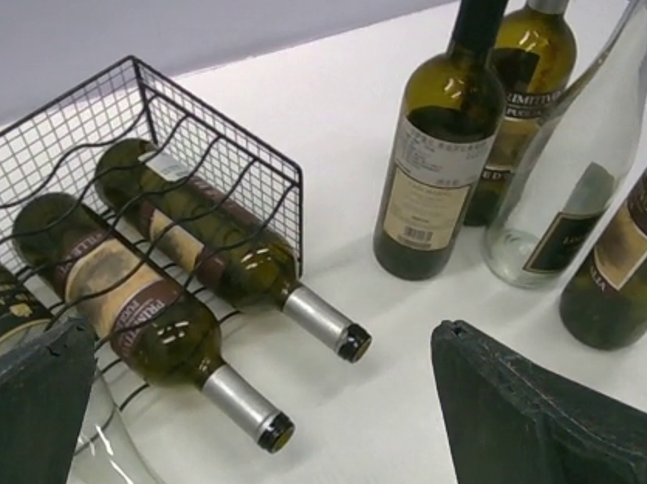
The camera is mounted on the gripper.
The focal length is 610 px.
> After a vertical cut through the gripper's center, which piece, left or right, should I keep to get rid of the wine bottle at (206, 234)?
right
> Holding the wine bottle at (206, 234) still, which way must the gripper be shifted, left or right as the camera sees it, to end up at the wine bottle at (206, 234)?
left
